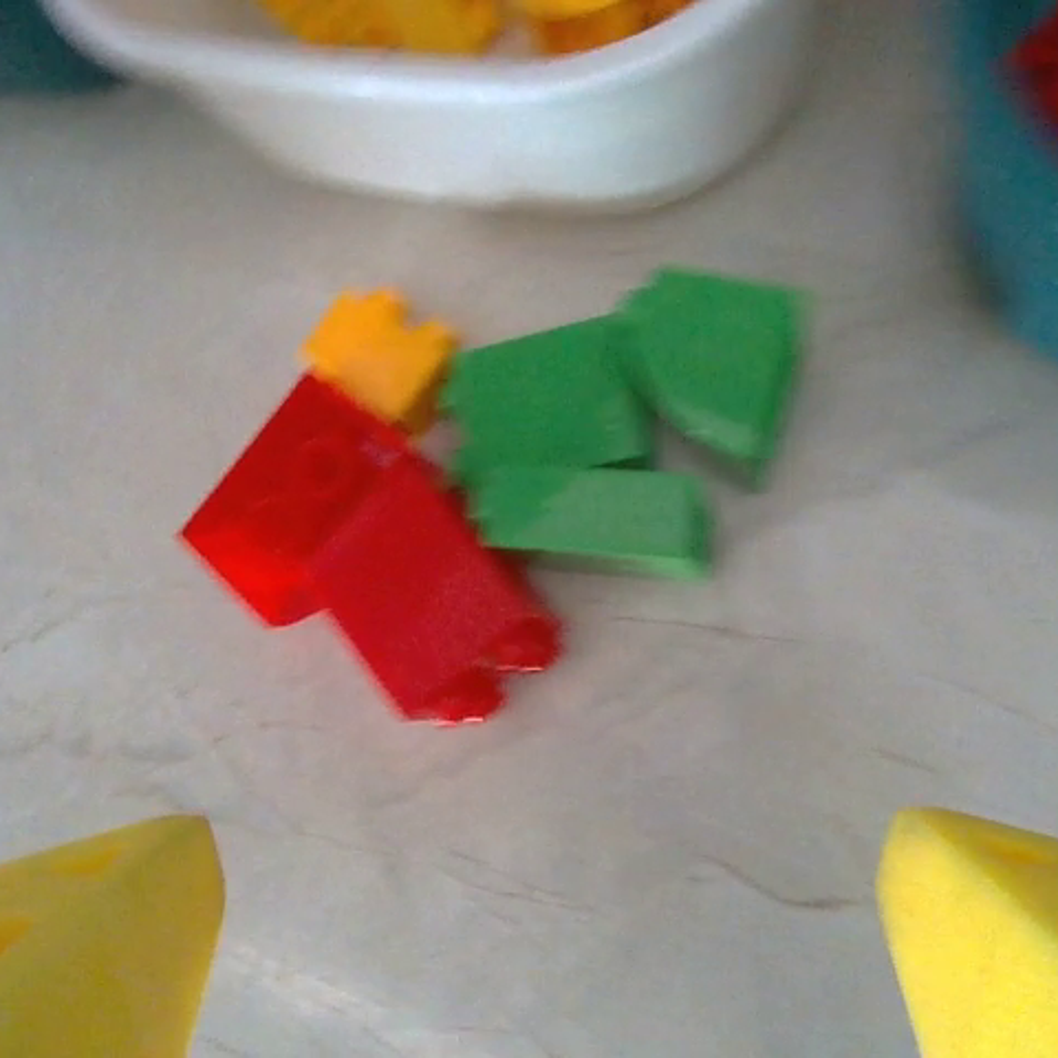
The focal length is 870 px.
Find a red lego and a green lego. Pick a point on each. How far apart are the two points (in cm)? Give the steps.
Red lego: pixel (439, 616), depth ≈ 16.0 cm
Green lego: pixel (605, 519), depth ≈ 15.5 cm
Gap across the image ≈ 3.5 cm
Depth gap = 16.0 - 15.5 = 0.5 cm
Straight-line distance = sqrt(gap across the image^2 + depth gap^2) = sqrt(3.5^2 + 0.5^2) = 3.5 cm
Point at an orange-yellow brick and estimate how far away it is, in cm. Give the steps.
Pixel: (391, 364)
Opposite edges: (355, 401), (405, 325)
Size in the image = sqrt((405 - 355)^2 + (401 - 325)^2) = 91 px
True size ≈ 2.0 cm
Depth = focal length * true size / size in the image = 870 * 2.0 / 91 = 19.1 cm
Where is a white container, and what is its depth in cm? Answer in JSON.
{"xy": [635, 122], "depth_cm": 15.2}
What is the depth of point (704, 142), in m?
0.166
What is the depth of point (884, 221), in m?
0.182
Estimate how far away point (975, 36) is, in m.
0.116
